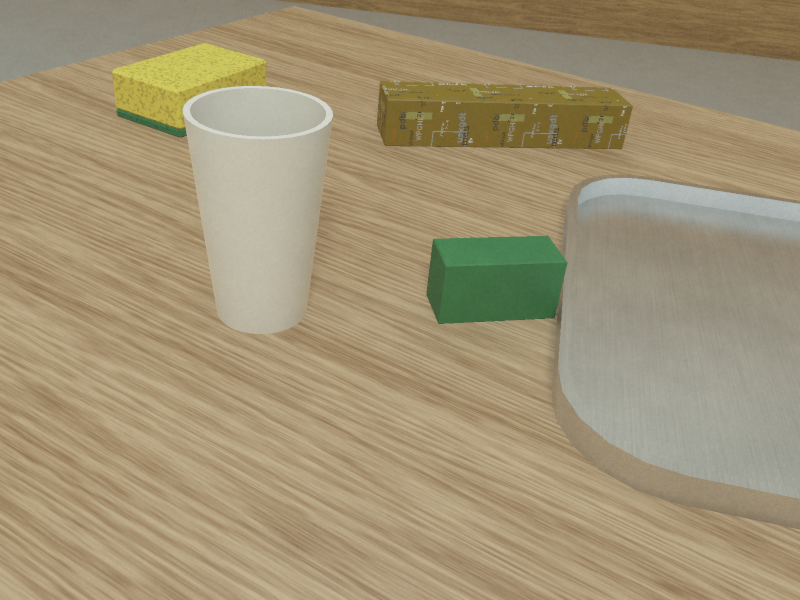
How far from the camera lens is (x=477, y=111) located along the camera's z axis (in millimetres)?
605

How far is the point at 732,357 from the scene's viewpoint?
15.98 inches

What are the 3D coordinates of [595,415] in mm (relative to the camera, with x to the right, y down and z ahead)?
(89, 53, 359)

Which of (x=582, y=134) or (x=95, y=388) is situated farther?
(x=582, y=134)

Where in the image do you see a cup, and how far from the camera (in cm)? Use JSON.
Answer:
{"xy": [259, 198], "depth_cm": 34.5}

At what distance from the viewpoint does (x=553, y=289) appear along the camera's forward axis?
416 millimetres

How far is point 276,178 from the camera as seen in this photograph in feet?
1.12

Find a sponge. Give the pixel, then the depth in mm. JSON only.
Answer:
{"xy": [178, 81], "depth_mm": 584}

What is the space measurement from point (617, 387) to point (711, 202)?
0.24 m

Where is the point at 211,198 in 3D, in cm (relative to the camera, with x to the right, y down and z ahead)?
(-8.4, -4.5, 35.2)

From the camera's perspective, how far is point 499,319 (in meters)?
0.42

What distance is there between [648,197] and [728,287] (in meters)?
0.12

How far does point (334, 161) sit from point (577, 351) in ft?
0.85

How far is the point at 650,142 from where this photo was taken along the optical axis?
26.12 inches

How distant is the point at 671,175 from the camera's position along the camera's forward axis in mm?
608

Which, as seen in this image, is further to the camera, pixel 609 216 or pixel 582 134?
pixel 582 134

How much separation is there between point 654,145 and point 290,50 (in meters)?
0.37

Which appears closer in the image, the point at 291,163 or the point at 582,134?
the point at 291,163

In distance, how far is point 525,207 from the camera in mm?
539
